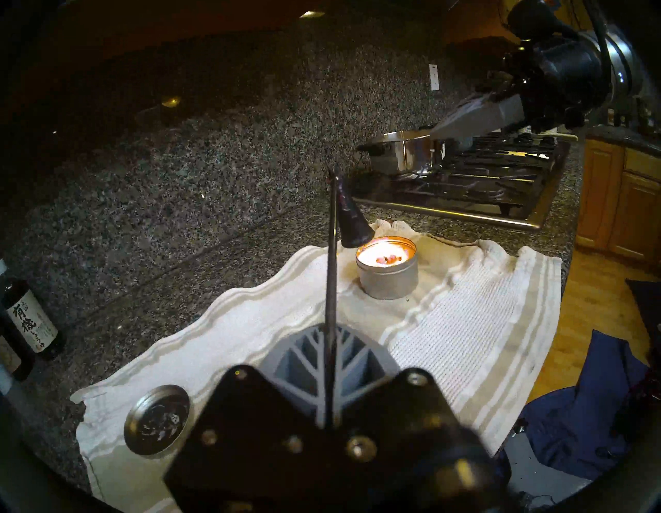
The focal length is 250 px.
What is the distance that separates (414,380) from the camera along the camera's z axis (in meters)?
0.072

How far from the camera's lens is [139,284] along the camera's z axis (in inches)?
19.65

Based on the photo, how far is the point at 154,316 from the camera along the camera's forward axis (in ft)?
1.308

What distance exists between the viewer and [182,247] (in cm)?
54.5

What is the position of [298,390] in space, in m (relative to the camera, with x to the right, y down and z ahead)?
(-0.009, 0.039, 0.070)

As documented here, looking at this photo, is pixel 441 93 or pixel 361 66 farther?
pixel 441 93

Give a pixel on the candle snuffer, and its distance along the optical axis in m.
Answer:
(352, 222), 0.206 m

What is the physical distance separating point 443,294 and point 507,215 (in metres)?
0.253

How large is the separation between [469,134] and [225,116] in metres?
0.523

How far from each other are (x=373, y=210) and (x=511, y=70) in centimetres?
41.8

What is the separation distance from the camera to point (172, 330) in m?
0.358

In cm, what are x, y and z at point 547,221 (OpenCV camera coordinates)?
(39.0, -6.5, 39.8)

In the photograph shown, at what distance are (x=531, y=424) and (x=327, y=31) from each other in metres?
1.464

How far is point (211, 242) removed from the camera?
0.587 metres

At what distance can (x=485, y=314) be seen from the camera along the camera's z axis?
0.861 ft

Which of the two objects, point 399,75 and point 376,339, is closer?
point 376,339

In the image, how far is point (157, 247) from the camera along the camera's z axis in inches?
20.02

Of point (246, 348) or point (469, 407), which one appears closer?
point (469, 407)
